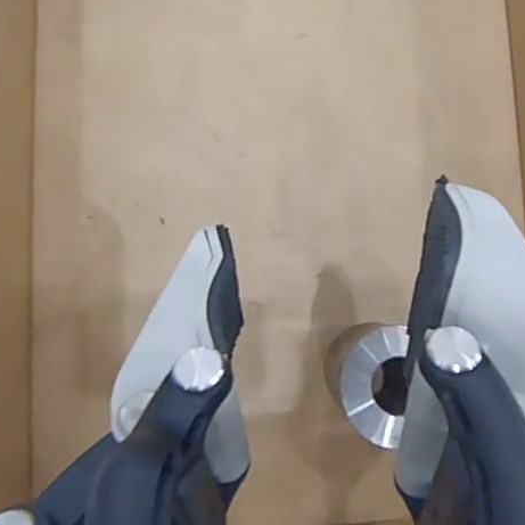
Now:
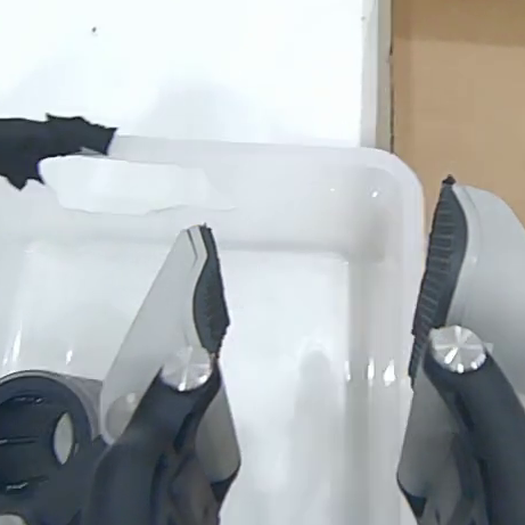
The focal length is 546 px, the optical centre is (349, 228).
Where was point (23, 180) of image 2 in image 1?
out of view
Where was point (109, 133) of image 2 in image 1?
out of view
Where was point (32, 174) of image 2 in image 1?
out of view
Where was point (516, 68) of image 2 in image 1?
out of view
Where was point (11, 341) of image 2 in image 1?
out of view
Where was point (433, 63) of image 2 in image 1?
out of view
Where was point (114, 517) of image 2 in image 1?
on the gripper
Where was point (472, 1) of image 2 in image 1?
out of view
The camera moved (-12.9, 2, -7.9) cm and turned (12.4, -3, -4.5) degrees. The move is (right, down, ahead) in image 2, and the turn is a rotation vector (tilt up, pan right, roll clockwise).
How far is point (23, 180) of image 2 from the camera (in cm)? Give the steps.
In image 1: out of view, so can't triangulate
Estimated depth ≈ 21.7 cm
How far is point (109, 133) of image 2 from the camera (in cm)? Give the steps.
In image 1: out of view, so can't triangulate
Estimated depth ≈ 19.5 cm
